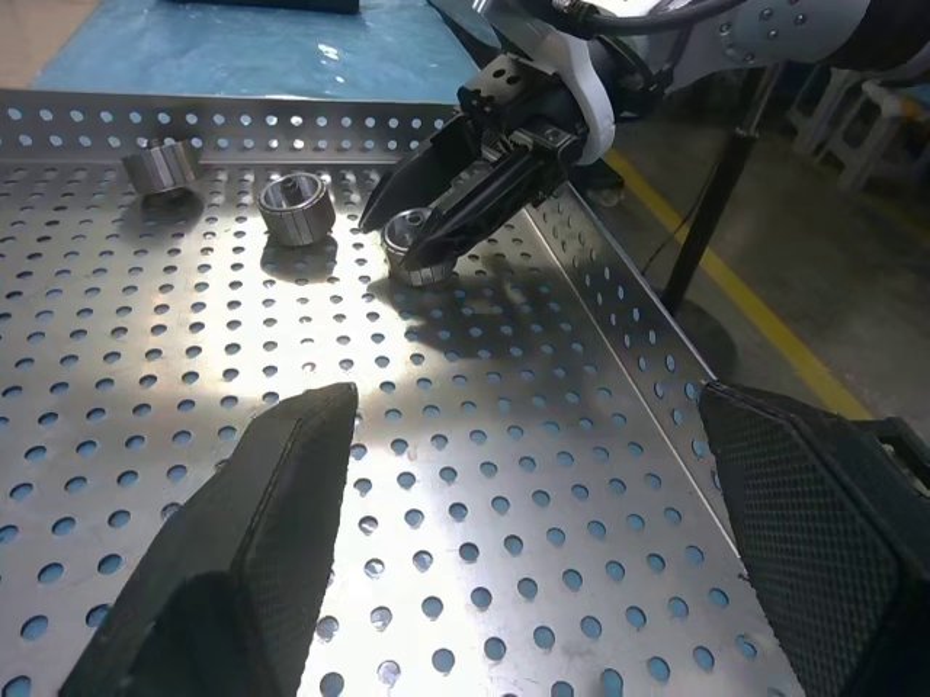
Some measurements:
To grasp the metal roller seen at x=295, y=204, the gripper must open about 3 cm.
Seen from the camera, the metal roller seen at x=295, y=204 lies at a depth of 29 cm.
